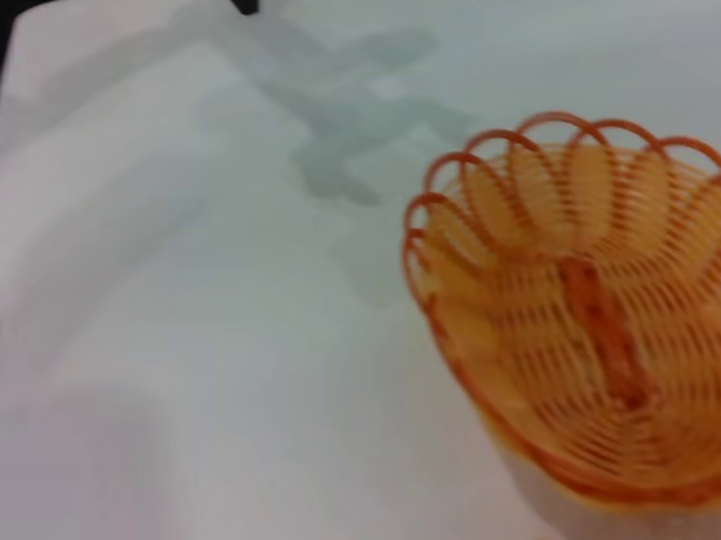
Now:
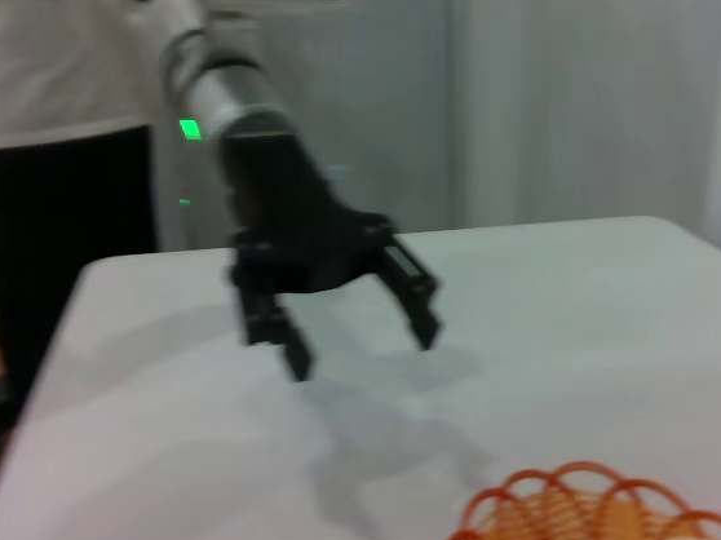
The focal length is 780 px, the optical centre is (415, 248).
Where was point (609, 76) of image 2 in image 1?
out of view
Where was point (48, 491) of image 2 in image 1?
[16, 224]
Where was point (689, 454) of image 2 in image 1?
[663, 106]
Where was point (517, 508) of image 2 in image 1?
[482, 169]
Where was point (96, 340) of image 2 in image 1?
[38, 82]
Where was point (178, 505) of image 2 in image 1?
[149, 219]
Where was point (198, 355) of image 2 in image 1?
[147, 84]
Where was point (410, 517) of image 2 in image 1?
[382, 200]
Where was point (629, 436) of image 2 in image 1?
[602, 99]
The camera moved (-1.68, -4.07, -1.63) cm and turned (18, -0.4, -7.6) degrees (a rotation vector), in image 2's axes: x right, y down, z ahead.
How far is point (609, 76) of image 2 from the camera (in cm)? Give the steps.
Match in image 1: out of view, so can't triangulate
Estimated depth ≈ 107.0 cm
